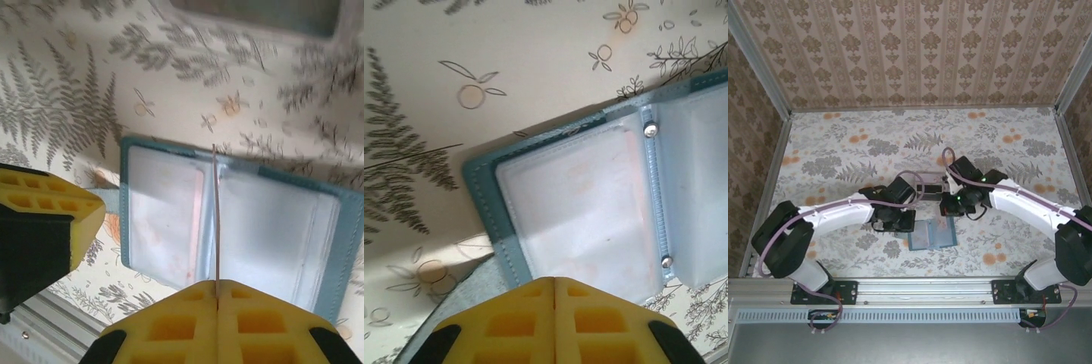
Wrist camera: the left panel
> Looking down the gripper's axis, how far ahead of the tips is the box seen at (x=256, y=14) (cm)?
Approximately 10.1cm.
> does the gripper need to shift left to line up with the box seen at (x=256, y=14)
(Y/N)
N
> Does the hand have to go higher or lower in its camera image to point at the box seen at (x=256, y=14)?
Head up to aim at the box seen at (x=256, y=14).
